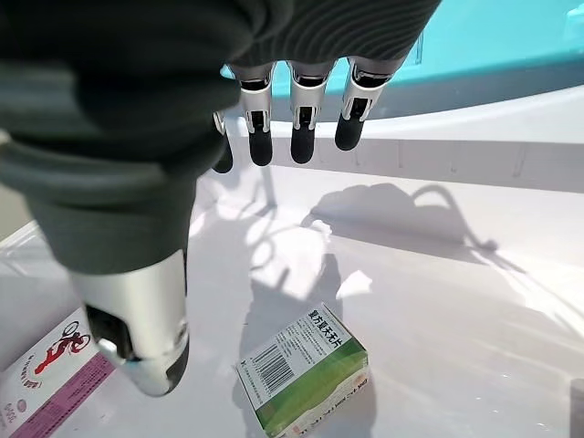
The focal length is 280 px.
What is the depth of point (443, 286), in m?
0.225
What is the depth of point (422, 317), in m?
0.213
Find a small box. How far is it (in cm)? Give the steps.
Location: (301, 370)
Edge pixels: (254, 411), (353, 336)
Apparent size = √((353 − 254)² + (411 − 336)²) = 124 px
True size ≈ 6.5 cm
Depth = focal length × true size ÷ apparent size = 280 × 6.5 ÷ 124 = 14.7 cm
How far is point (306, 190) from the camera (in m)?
0.296
